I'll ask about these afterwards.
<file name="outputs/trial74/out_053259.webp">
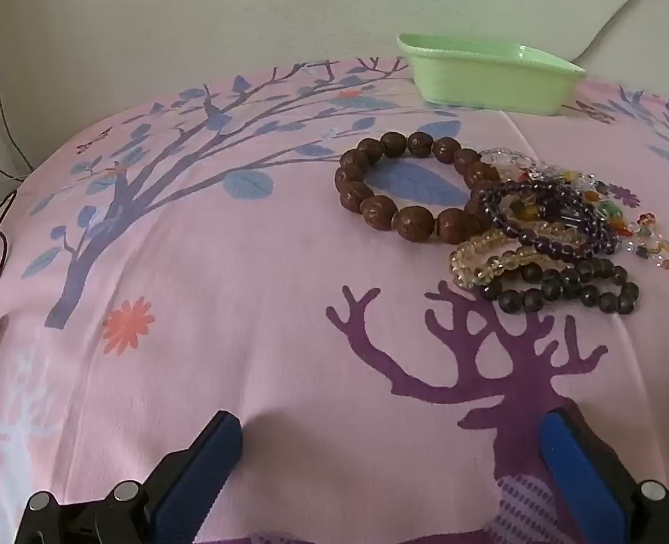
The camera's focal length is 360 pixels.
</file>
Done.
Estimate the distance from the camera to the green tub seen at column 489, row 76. Roughly 9.9 inches.
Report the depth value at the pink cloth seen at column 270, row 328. Its depth is about 5.4 inches.
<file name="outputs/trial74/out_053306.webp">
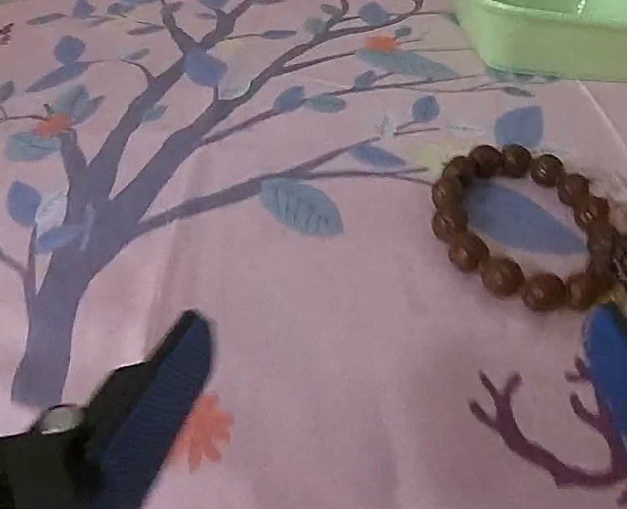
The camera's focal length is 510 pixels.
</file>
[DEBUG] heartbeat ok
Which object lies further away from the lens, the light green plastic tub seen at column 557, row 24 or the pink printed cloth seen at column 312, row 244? The more distant is the light green plastic tub.
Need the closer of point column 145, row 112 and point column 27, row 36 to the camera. Point column 145, row 112 is the nearer one.
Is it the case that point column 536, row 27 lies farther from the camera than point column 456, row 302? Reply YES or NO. YES
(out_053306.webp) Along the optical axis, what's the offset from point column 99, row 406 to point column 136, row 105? It's 8.3 inches farther away.
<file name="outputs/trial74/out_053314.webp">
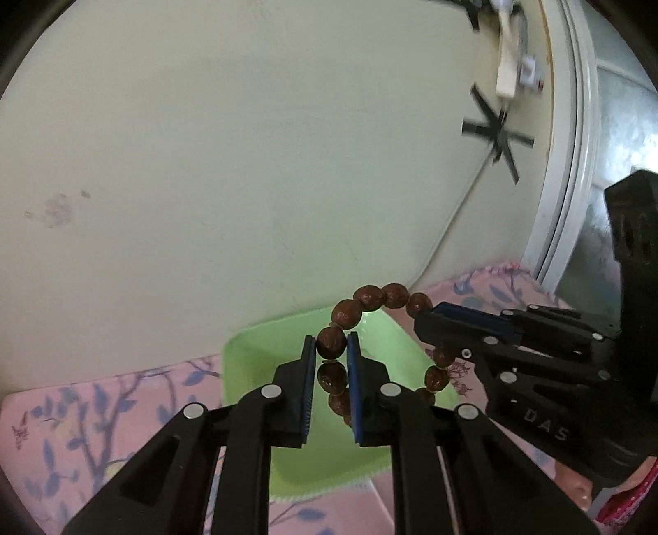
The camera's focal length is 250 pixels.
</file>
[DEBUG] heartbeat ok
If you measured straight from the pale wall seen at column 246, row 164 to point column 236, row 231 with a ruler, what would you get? Estimated: 2.3 inches.
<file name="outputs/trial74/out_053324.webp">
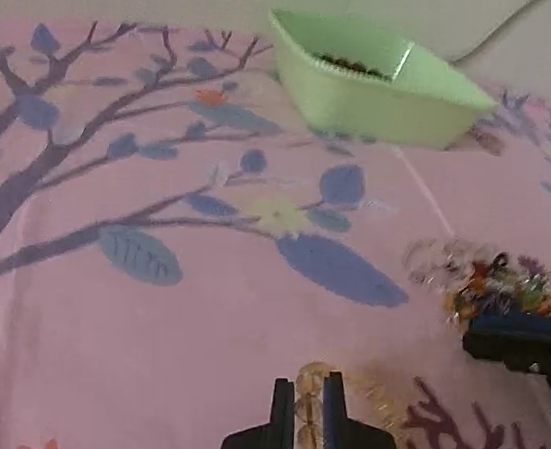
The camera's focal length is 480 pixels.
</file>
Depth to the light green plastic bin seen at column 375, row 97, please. Roughly 12.6 inches from the viewpoint.
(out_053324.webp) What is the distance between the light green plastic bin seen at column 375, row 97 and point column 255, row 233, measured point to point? Looks like 5.8 inches.
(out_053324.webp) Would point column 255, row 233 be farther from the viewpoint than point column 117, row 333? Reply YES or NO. YES
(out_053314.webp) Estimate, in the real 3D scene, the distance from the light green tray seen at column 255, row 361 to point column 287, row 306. They're about 2.7 inches apart.
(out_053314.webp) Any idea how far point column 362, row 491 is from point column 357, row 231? I get 9.4 inches.
